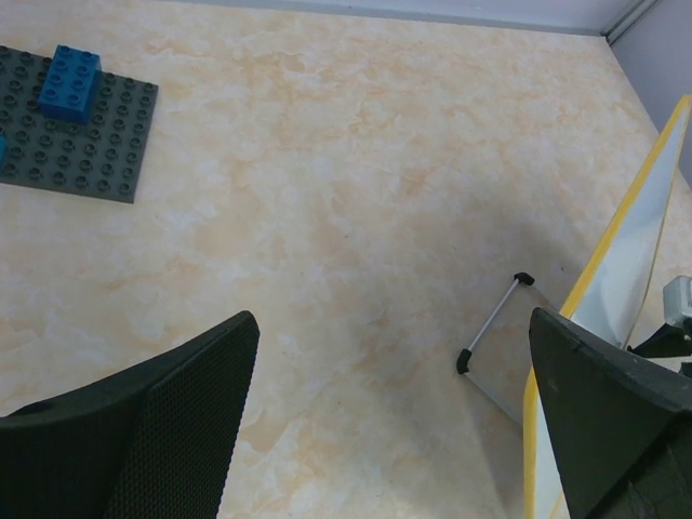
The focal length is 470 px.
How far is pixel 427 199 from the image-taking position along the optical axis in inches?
21.19

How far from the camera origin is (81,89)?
0.420 m

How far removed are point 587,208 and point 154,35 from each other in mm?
576

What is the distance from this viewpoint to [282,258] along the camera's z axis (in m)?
0.453

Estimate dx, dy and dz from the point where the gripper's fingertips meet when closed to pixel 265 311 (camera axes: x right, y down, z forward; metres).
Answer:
(-0.086, 0.028, 0.279)

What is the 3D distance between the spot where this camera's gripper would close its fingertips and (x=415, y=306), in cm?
33.7

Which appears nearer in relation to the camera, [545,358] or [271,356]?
[545,358]

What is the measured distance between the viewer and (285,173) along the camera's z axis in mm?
490

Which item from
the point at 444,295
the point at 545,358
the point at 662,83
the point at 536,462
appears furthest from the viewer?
the point at 662,83

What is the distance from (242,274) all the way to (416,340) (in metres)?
0.180

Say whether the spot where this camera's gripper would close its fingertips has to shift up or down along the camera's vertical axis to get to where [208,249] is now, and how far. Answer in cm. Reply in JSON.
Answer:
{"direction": "up", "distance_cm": 2.9}

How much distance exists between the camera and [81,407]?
0.078m

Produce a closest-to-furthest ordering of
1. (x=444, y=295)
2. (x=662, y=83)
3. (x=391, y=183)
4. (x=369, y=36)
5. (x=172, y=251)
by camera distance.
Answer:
(x=172, y=251), (x=444, y=295), (x=391, y=183), (x=369, y=36), (x=662, y=83)

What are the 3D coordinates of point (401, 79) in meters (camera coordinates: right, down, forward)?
(0.073, -0.233, 0.601)

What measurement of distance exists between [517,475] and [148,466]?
0.447 meters

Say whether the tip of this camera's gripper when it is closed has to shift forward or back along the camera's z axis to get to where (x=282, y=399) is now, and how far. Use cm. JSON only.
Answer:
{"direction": "forward", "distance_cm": 25.4}

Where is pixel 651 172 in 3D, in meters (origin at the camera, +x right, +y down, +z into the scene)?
(0.214, -0.061, 0.306)

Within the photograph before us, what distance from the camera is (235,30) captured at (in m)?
0.542

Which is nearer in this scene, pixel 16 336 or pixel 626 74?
pixel 16 336

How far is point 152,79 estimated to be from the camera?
0.483 meters

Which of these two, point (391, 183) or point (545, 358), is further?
point (391, 183)

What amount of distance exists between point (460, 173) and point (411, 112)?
0.323 ft

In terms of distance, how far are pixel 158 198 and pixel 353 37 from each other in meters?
0.333

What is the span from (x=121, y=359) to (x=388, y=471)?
0.238 m

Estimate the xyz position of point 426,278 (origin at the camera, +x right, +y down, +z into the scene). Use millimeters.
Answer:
(87, 20, 496)

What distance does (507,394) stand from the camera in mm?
473

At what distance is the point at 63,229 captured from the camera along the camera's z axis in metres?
0.402
